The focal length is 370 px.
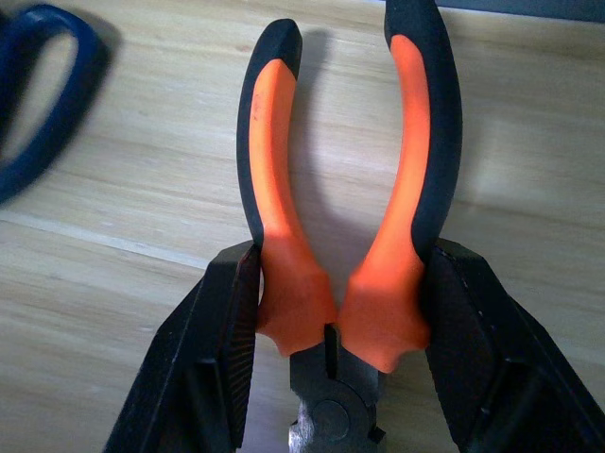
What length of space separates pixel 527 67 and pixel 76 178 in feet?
0.48

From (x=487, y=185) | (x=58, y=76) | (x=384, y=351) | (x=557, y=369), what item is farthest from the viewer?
(x=58, y=76)

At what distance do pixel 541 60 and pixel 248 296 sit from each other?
0.353 feet

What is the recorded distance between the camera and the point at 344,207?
0.11 meters

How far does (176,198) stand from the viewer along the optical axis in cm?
12.0

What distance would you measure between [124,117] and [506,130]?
4.76 inches

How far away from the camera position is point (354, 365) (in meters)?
0.08

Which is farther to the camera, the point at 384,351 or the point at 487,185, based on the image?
the point at 487,185

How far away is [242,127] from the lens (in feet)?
0.34

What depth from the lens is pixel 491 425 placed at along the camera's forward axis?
0.212ft

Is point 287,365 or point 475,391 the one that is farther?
point 287,365

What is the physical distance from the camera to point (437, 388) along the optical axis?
79 millimetres

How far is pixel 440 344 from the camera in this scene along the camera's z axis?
78 mm

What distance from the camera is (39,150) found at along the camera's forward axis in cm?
12.2

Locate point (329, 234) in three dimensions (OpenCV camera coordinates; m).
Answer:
(0.009, 0.002, 0.110)

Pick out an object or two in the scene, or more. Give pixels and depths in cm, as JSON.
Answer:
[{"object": "pliers", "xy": [409, 179], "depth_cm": 8.7}]

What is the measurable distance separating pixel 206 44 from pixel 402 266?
0.325ft

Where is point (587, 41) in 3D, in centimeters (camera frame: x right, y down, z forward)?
(8.4, -5.4, 10.9)
